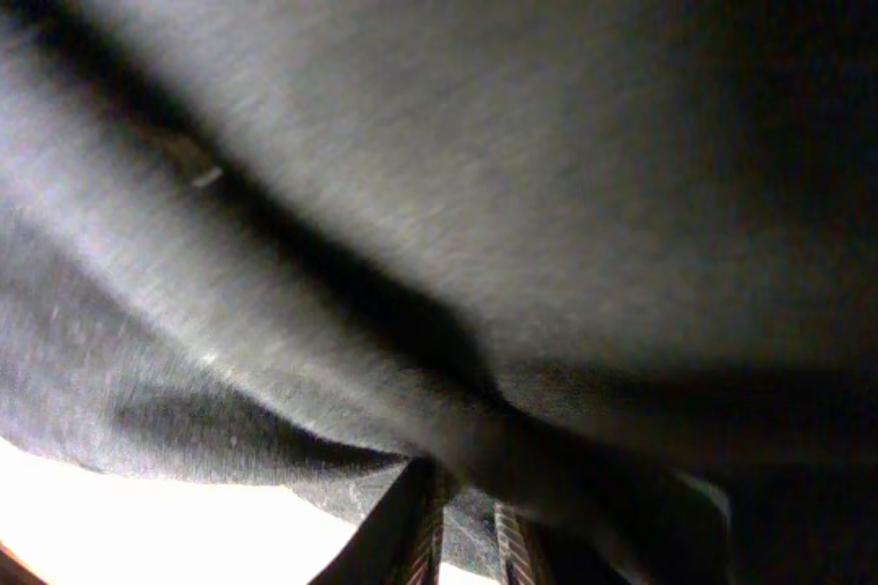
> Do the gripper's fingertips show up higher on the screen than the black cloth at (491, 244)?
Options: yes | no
no
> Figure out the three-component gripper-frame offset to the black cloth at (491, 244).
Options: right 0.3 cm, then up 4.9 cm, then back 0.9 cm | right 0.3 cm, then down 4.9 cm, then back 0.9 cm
right 0.3 cm, then up 4.9 cm, then back 0.9 cm
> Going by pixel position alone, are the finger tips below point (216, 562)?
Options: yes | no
no
